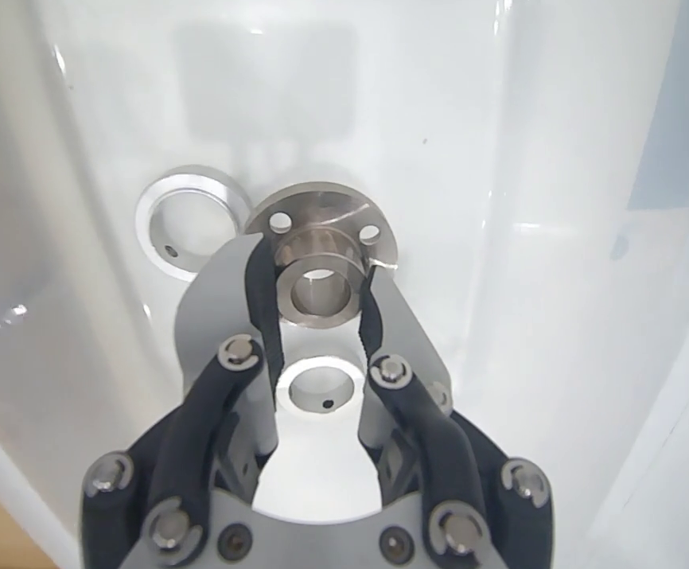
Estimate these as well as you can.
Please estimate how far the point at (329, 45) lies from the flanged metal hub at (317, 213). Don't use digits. sixty-eight millimetres
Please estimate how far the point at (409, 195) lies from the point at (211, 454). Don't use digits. one hundred thirty-five millimetres
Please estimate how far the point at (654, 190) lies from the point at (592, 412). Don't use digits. one hundred fifty-eight millimetres
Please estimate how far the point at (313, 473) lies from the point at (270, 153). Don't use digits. two hundred fifteen millimetres
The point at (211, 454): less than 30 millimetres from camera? no
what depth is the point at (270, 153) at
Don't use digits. one hundred fifty-five millimetres
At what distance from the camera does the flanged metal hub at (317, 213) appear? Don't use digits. one hundred twenty-five millimetres
